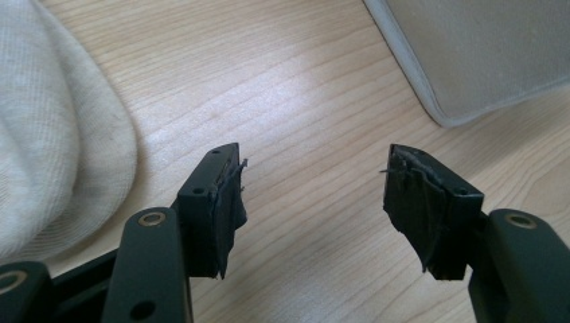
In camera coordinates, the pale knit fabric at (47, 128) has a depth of eighty millimetres.
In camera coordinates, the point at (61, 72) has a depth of ninety-four millimetres.
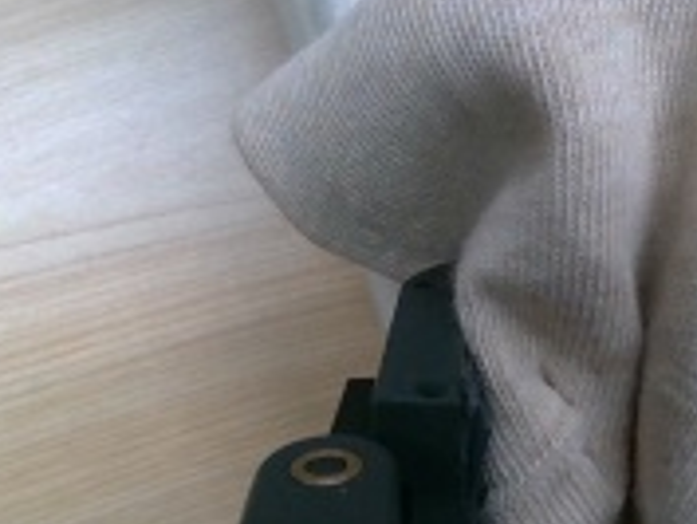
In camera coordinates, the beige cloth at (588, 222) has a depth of seventy-five millimetres.
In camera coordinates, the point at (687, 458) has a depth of seventy-one millimetres.
